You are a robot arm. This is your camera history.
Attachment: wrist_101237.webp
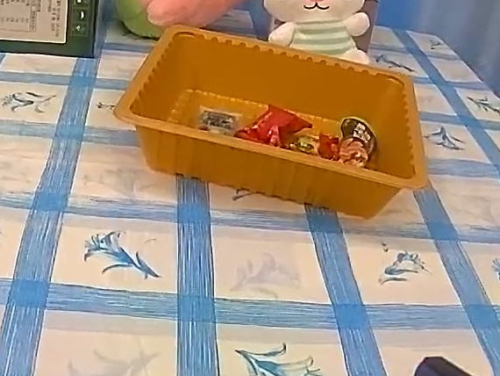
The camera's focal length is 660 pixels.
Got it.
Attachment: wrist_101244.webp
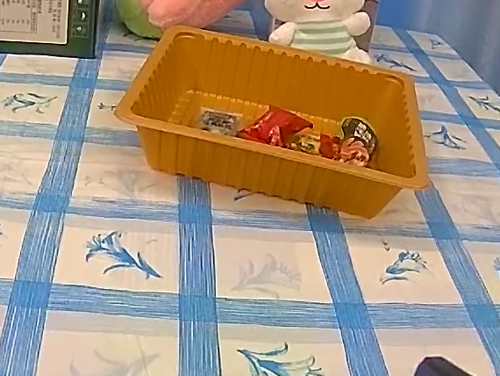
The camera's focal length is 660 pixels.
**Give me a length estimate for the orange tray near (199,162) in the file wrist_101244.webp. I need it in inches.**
~10.8 in

